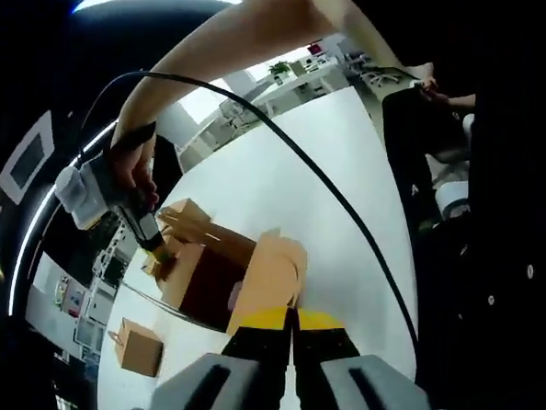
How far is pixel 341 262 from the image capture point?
0.729 ft

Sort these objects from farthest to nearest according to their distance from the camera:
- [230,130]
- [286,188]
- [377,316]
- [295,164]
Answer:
[230,130] → [295,164] → [286,188] → [377,316]

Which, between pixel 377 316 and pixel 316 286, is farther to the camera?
pixel 316 286

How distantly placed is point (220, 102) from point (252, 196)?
4.853m

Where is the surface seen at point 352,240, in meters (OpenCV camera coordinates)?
(0.103, 0.045, 0.234)

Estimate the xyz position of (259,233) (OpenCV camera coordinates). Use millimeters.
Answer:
(-24, 53, 352)

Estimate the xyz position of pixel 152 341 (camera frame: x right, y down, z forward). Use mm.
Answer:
(-256, 269, 264)

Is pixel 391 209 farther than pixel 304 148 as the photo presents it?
No

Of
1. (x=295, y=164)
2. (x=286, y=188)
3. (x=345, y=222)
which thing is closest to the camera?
(x=345, y=222)

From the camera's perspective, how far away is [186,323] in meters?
0.300

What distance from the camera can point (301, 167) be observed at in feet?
1.375

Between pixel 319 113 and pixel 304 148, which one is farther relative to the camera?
pixel 319 113

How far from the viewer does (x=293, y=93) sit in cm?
263.3

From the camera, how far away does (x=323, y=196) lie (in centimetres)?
32.1

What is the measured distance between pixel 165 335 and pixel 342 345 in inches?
16.82

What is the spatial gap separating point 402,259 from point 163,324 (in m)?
0.487

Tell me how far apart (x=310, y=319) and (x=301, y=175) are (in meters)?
0.341

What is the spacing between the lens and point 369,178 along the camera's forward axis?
0.286 metres

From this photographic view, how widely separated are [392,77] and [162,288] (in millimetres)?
3661

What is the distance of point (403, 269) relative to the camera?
0.551 feet

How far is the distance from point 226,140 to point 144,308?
4.699 m

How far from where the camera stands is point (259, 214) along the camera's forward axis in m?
0.391

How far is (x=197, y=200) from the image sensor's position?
2.264 ft
